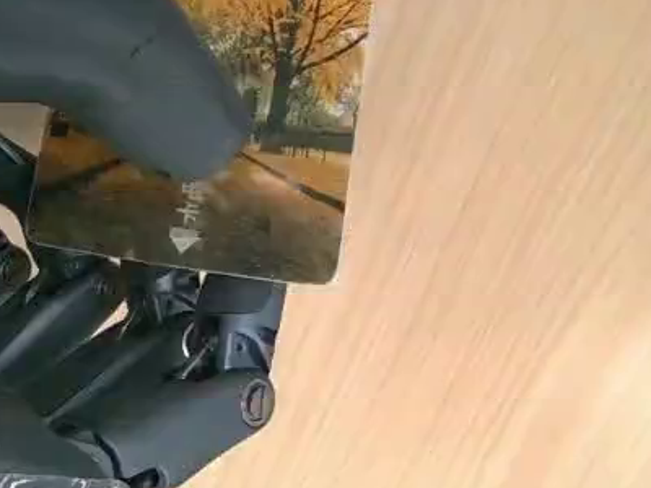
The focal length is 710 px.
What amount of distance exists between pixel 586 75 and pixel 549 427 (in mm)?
139

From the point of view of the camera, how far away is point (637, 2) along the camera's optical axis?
225mm

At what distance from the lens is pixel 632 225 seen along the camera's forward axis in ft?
0.862

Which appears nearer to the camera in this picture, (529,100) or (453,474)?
(529,100)

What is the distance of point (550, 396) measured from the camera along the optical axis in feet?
0.932

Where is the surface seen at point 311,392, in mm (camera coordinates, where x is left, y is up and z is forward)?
(5, -50, 238)

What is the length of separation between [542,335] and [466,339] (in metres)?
0.033

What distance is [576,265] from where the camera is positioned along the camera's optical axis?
26.1 cm

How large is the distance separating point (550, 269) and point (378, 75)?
10.1cm

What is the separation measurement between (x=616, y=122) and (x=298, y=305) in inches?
4.66

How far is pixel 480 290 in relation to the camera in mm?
249

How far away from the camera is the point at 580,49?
0.224 m

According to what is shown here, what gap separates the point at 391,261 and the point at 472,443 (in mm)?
93

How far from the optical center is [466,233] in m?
0.236

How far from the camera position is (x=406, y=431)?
263 mm

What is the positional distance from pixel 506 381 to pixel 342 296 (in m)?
0.083

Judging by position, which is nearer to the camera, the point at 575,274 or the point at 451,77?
the point at 451,77

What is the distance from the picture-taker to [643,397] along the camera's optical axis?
305mm

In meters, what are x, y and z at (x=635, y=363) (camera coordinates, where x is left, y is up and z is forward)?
(-0.119, -0.047, 0.294)

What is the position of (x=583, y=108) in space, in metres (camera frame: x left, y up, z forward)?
(-0.079, 0.043, 0.234)
